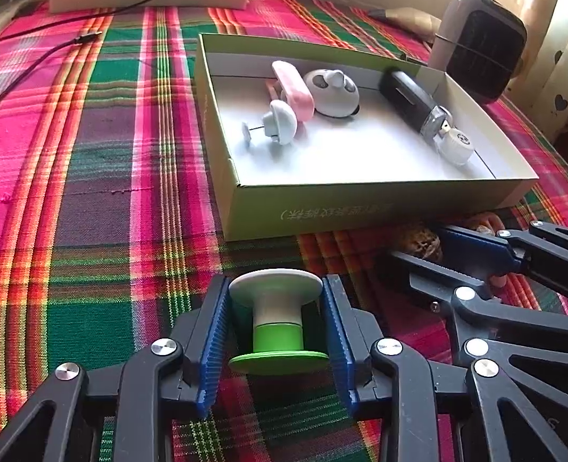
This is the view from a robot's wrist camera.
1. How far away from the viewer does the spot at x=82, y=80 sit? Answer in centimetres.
18.6 cm.
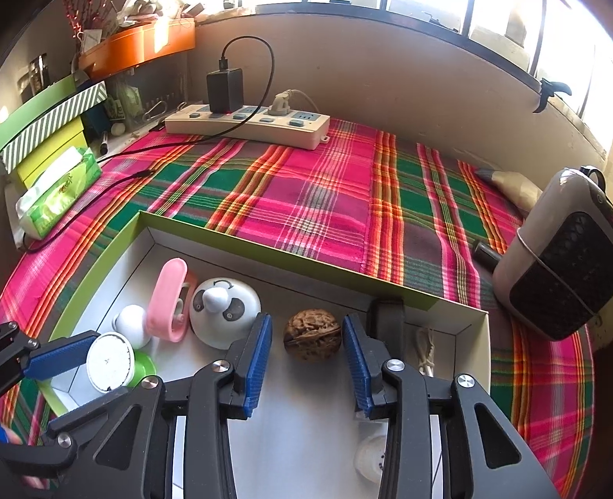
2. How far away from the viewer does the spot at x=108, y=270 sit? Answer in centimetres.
12.3 cm.
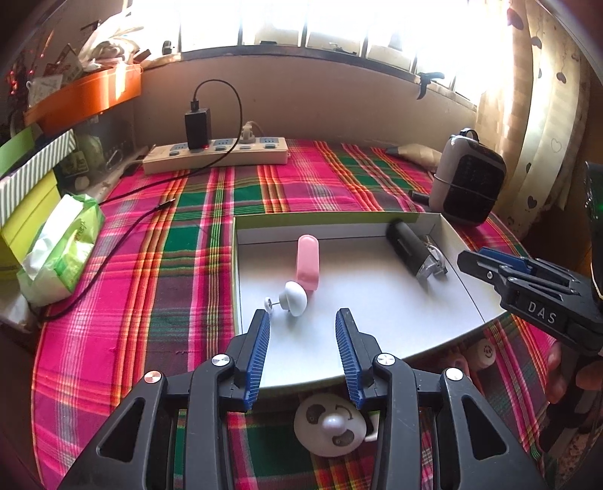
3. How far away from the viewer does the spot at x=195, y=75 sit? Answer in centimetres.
35.0 cm.
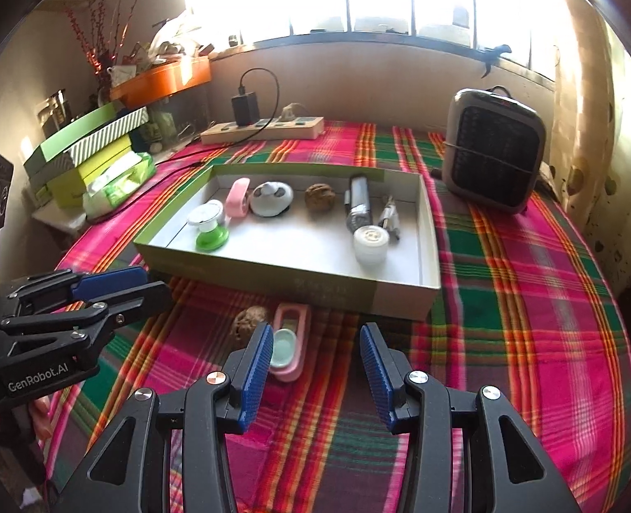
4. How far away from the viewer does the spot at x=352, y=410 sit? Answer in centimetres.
12.1 cm.
